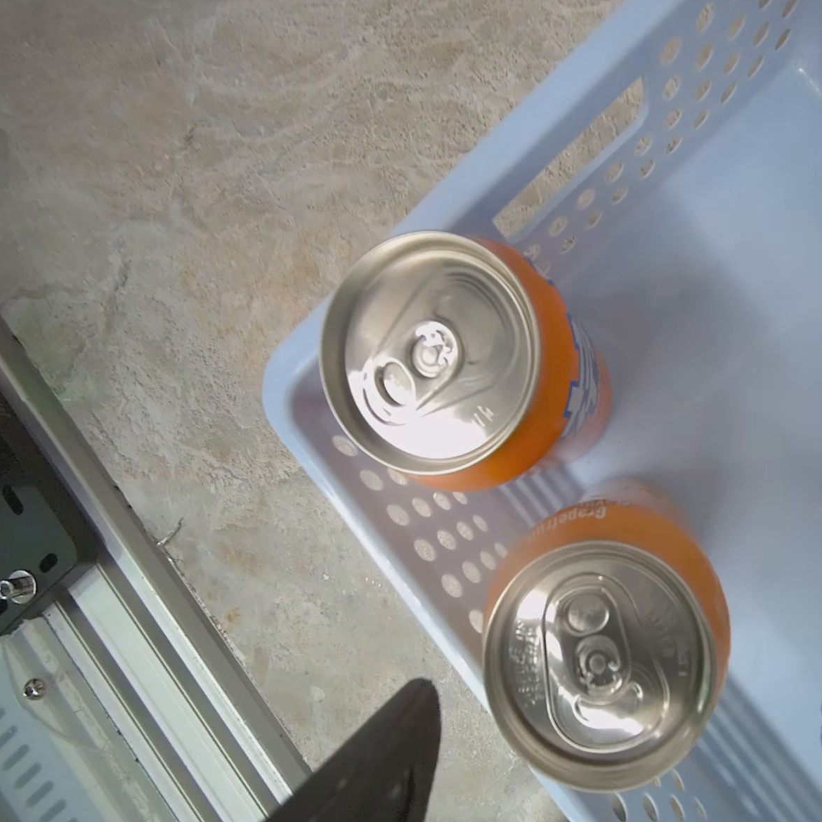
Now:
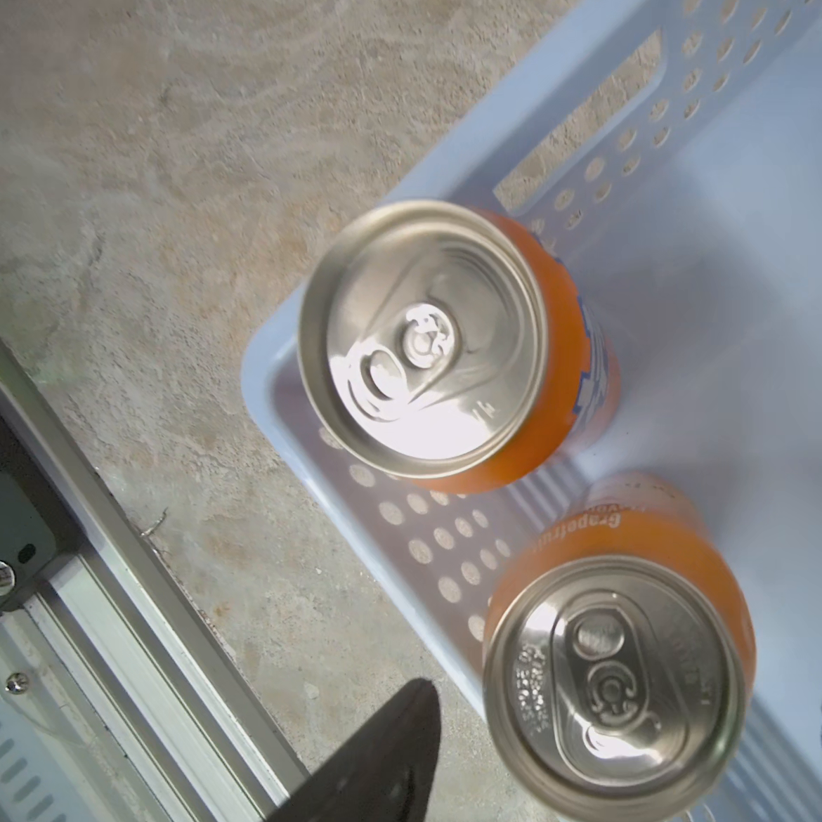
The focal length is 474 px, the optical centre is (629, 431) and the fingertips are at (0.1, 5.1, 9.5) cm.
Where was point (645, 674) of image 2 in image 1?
[628, 648]
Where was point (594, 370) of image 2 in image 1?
[583, 380]
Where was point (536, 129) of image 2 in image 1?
[533, 164]
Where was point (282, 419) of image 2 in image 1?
[299, 429]
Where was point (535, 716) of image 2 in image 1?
[529, 690]
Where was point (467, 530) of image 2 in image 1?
[468, 533]
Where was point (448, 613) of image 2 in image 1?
[451, 607]
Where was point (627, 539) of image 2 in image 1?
[612, 527]
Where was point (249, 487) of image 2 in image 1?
[260, 497]
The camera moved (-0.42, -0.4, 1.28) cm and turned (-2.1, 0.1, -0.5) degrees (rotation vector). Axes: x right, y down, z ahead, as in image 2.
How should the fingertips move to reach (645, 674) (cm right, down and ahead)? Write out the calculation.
In image 1: (628, 648)
Lens distortion: small
Corrected for the turn = (628, 648) rotated by (2.1, -0.1, 0.5) degrees = (625, 627)
Shift in y = 627 - 674 = -47 px
Pixels from centre = 627 - 431 = 196 px
Depth = (focal length · move down - pixels from centre · move ahead) / shift = (474 · (-0.4) - 196 · 1.28) / (-47) = (-189.6 - 250.88) / (-47) = -440.48 / (-47) = 9.4 cm
Right of the camera ≈ 0.3 cm
Down from the camera ≈ 4.5 cm
From the fingertips = (right, down, depth) - fingertips = (0.3, 4.5, 9.4) - (0.1, 5.1, 9.5) = (0.2, -0.6, -0.1) cm
Between the fingers? yes
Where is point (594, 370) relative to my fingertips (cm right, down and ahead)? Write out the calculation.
In image 1: (583, 380)
Lens distortion: small
Corrected for the turn = (583, 380) rotated by (2.1, -0.1, 0.5) degrees = (582, 362)
Shift in x = 582 - 594 = -12 px
Pixels from centre = 582 - 629 = -47 px
Depth = (focal length · move right - pixels from centre · move ahead) / shift = (474 · (-0.42) - (-47) · 1.28) / (-12) = (-199.08 - (-60.16)) / (-12) = -138.92 / (-12) = 11.6 cm
Right of the camera = (x - centre x) · depth / focal length = (594 - 629) · 11.6 / 474 = -0.9 cm
Down from the camera = (y - centre y) · depth / focal length = (370 - 431) · 11.6 / 474 = -1.5 cm
From the fingertips = (right, down, depth) - fingertips = (-0.9, -1.5, 11.6) - (0.1, 5.1, 9.5) = (-1.0, -6.6, 2.1) cm
Between the fingers? no
